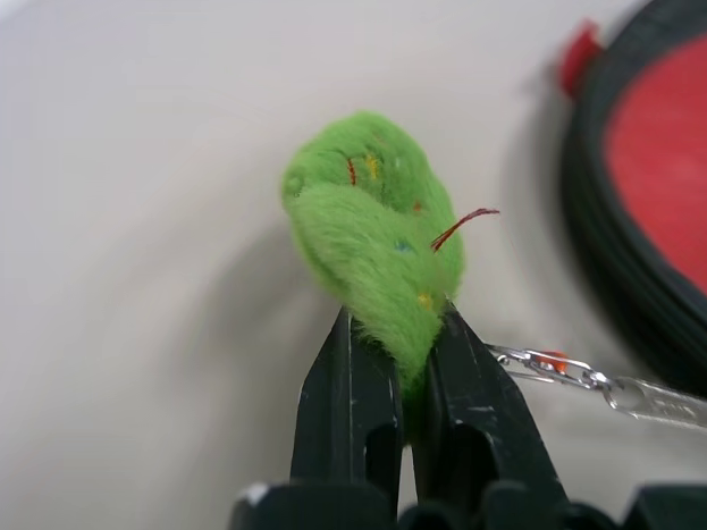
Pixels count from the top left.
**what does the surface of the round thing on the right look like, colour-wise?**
It has a plain red face with a thick black rim around it.

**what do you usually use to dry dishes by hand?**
a tea towel

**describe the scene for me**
A dark gripper is in front of a pale, plain surface with a fuzzy green item between its jaws. A metal chain or clasp lies to the right, below part of a round red and black object.

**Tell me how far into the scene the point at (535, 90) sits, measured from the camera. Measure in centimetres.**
16

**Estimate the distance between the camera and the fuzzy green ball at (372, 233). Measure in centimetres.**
8

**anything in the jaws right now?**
a fuzzy bright green plush item

